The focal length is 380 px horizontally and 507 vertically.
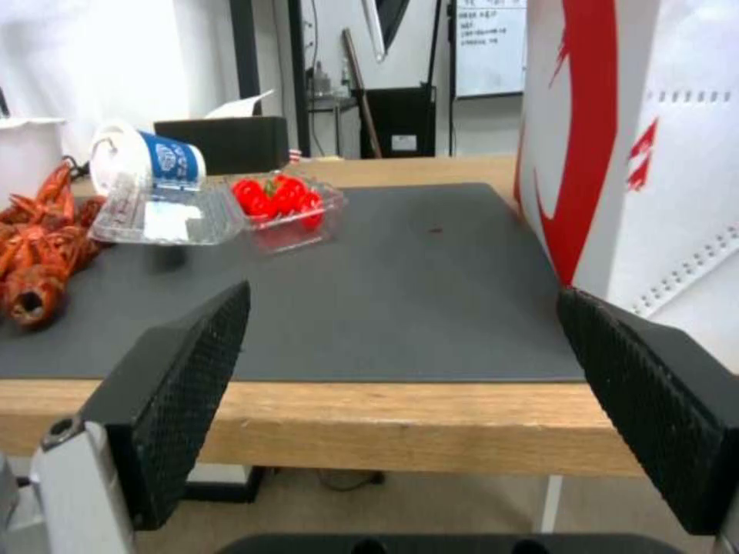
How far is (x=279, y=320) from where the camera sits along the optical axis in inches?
9.73

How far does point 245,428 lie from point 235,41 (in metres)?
0.889

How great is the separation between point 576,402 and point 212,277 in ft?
0.876

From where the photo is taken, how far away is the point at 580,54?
0.211 meters

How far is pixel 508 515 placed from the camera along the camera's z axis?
1.101m

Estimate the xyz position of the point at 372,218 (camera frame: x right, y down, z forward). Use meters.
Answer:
(-0.001, -0.054, 0.430)

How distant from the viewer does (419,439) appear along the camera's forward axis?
169 mm

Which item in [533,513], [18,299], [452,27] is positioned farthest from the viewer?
[452,27]

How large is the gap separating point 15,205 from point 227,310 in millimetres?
478

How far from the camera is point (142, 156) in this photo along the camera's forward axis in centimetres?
44.1

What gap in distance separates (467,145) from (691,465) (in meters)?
2.829

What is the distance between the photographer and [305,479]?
1.215m

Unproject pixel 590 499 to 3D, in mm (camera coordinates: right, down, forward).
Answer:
(659, 497, 1131)

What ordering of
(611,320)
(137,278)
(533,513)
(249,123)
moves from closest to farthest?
(611,320), (137,278), (249,123), (533,513)

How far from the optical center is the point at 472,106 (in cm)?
261.9

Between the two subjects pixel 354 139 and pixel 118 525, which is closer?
pixel 118 525

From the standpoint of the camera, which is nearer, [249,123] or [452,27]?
[249,123]

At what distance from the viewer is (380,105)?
2.706 meters

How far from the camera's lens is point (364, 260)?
12.81 inches

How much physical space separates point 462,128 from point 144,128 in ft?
7.520

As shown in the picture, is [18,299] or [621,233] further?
[18,299]

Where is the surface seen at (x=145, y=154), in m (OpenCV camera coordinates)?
(-0.273, -0.114, 0.445)

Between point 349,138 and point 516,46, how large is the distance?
1.150m
